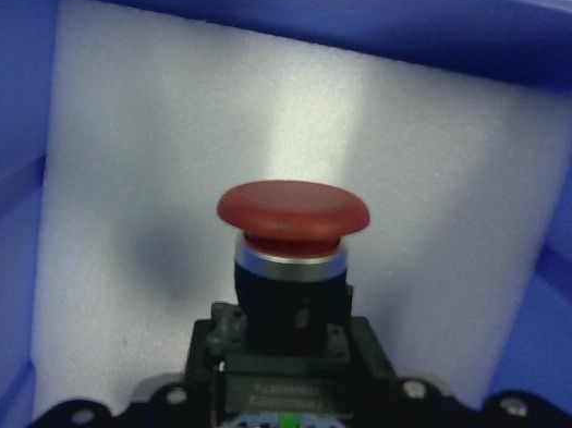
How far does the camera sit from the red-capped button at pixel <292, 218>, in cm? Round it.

13

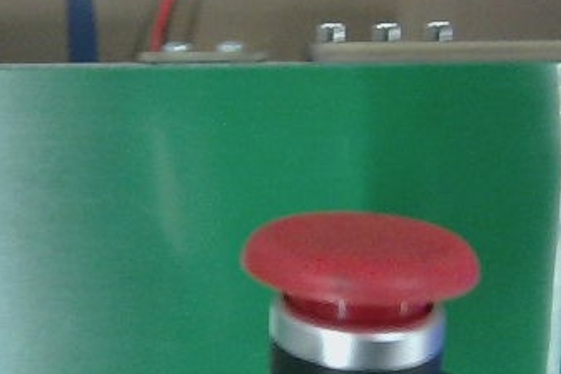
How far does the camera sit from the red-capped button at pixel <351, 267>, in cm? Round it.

13

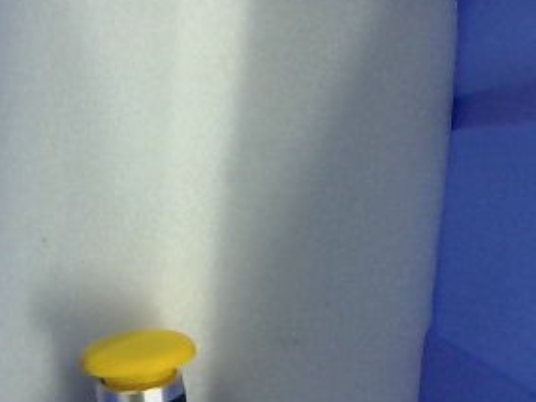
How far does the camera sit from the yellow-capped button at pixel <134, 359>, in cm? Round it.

28

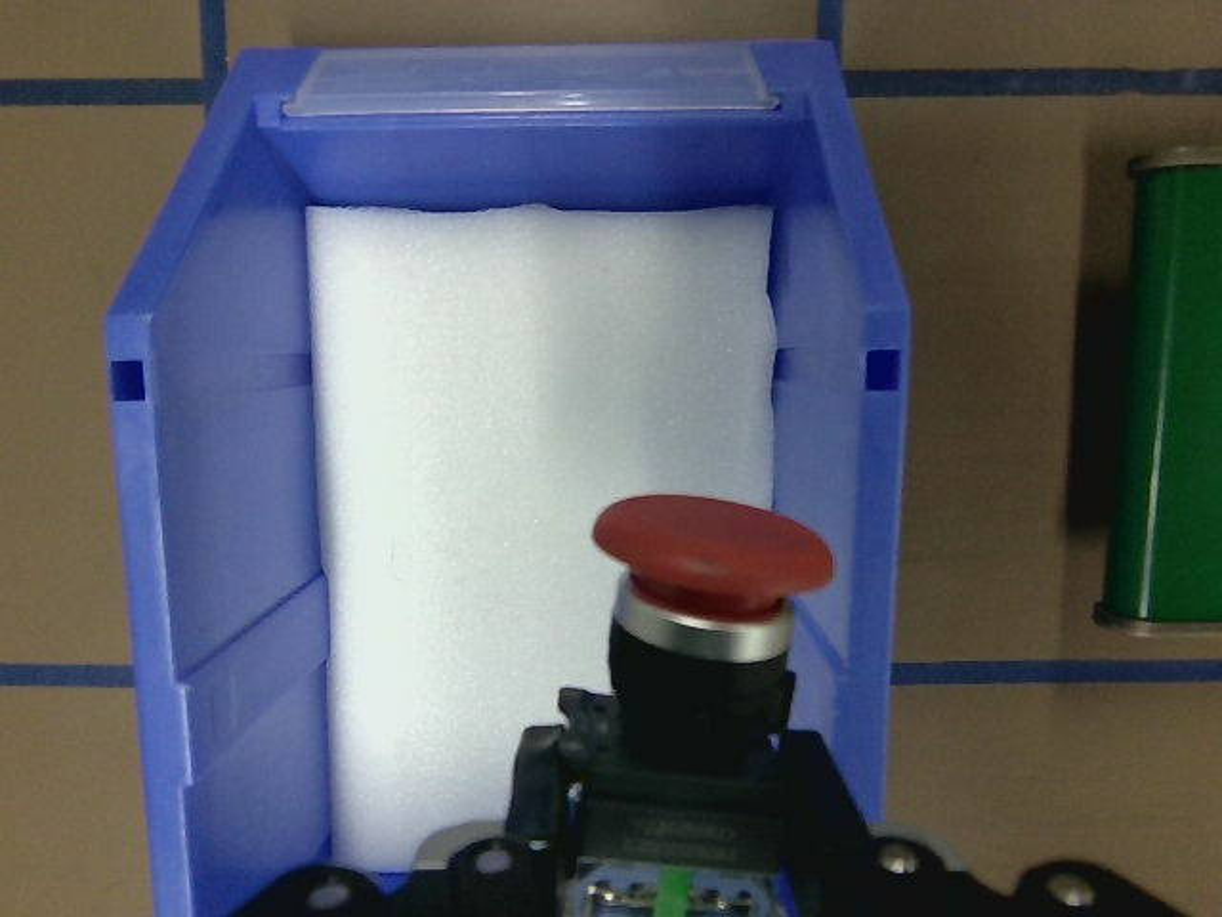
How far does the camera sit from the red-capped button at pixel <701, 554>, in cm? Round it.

13

